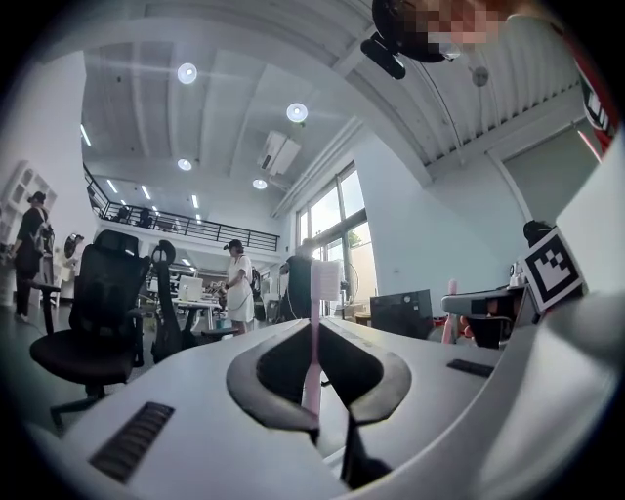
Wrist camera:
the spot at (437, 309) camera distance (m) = 1.64
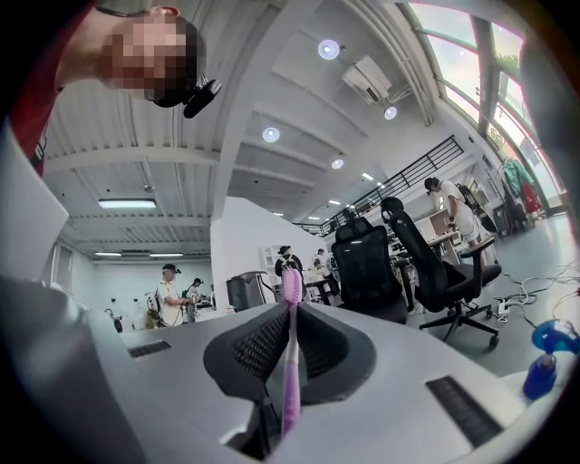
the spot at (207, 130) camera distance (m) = 1.34
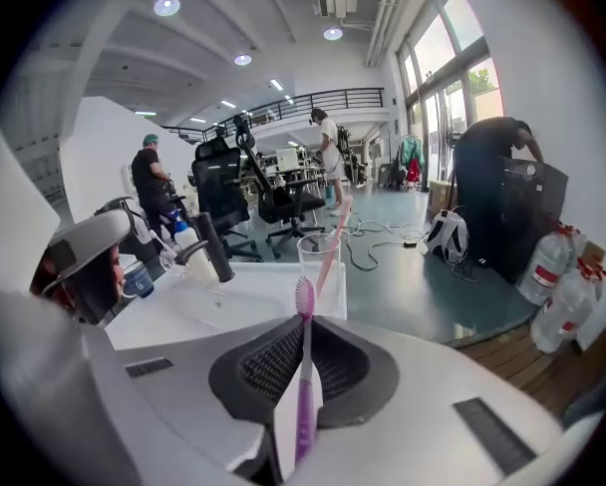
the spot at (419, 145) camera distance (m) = 2.83
